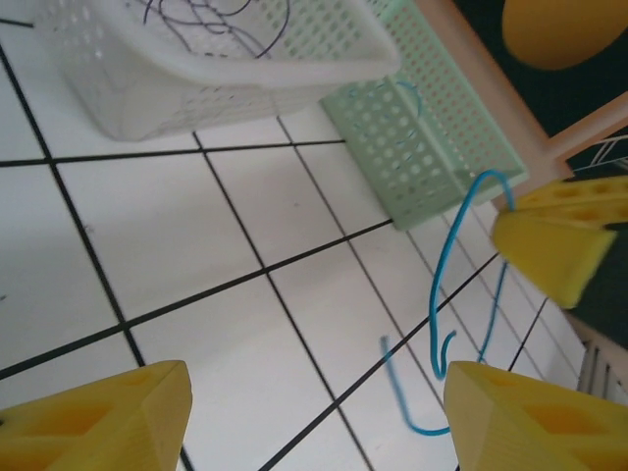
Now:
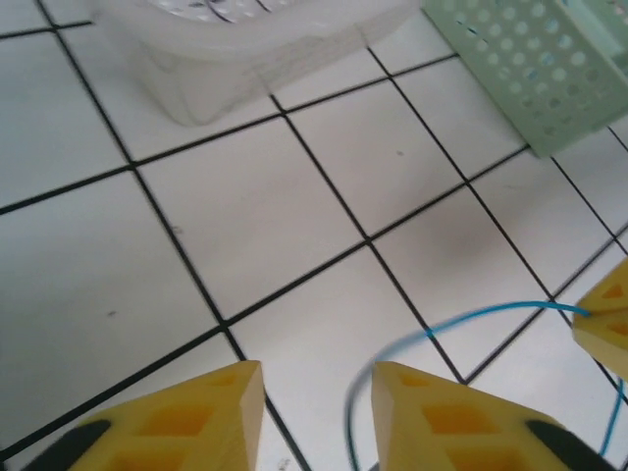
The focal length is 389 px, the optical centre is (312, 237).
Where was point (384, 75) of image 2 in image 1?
[288, 142]
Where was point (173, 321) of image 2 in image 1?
[72, 315]
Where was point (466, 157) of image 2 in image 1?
[347, 219]
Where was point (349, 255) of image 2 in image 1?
[249, 280]
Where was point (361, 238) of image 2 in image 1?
[260, 268]
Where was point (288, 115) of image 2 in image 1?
[207, 153]
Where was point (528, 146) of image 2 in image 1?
[391, 220]
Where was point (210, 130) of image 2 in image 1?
[134, 148]
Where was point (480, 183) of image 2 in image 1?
[356, 242]
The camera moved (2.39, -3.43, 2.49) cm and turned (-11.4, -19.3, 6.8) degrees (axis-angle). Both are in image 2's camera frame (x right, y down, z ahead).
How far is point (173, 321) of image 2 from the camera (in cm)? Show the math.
In image 1: (72, 315)
Lens distortion: small
With the camera's turn undone = (72, 315) rotated by (11.4, 19.3, -6.8) degrees = (235, 248)
Shift in y = 248 - 321 = -73 px
Pixels from centre = 248 - 237 = 11 px
Depth = (focal length · move down - pixels from centre · move ahead) / shift = (389 · (-3.43) - 11 · 2.49) / (-73) = (-1334.27 - 27.39) / (-73) = -1361.66 / (-73) = 18.7 cm
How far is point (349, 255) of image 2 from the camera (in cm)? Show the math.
In image 1: (249, 280)
Lens distortion: small
With the camera's turn undone = (249, 280) rotated by (11.4, 19.3, -6.8) degrees = (382, 201)
Shift in y = 201 - 255 = -54 px
Pixels from centre = 201 - 237 = -36 px
Depth = (focal length · move down - pixels from centre · move ahead) / shift = (389 · (-3.43) - (-36) · 2.49) / (-54) = (-1334.27 - (-89.64)) / (-54) = -1244.63 / (-54) = 23.0 cm
